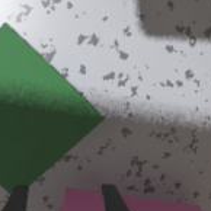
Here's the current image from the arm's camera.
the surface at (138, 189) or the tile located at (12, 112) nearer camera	The tile located at (12, 112)
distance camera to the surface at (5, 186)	17.2 cm
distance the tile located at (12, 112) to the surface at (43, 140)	2.2 cm
